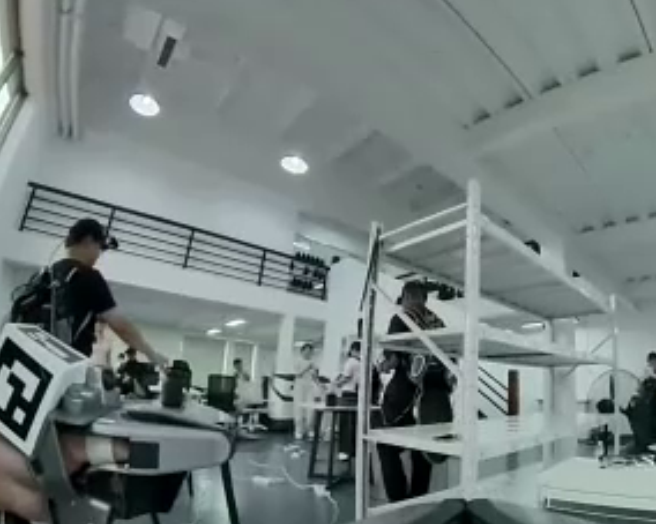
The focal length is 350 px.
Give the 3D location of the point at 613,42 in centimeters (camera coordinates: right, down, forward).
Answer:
(127.6, -122.2, 127.3)

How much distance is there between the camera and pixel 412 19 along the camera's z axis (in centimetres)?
161.9

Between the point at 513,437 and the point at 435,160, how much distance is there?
1.836 meters

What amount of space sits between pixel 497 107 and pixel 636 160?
1185mm

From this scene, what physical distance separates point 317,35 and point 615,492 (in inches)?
86.86

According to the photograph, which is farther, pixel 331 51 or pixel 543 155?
pixel 543 155

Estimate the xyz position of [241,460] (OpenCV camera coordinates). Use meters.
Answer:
(-1.134, 2.186, 3.832)

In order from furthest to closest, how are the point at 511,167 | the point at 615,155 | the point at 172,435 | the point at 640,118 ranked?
the point at 511,167, the point at 615,155, the point at 640,118, the point at 172,435

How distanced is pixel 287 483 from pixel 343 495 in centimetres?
62.9

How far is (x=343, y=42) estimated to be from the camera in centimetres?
181.8

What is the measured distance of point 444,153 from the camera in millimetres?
2209

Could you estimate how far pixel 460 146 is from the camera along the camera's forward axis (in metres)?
2.226

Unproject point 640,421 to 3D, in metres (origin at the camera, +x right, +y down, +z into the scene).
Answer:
(3.132, 1.614, 2.339)

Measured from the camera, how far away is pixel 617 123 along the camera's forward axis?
1696mm

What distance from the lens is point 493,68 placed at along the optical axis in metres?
1.727

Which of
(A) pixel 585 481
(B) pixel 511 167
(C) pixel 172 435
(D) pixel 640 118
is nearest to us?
(C) pixel 172 435

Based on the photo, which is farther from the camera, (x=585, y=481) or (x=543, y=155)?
(x=543, y=155)

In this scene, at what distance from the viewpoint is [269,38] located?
1.819m

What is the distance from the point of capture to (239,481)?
3.035 metres

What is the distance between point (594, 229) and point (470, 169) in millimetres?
1877

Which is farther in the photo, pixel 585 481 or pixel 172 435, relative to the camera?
pixel 585 481

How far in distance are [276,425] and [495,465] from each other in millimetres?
3898

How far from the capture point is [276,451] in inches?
172.15
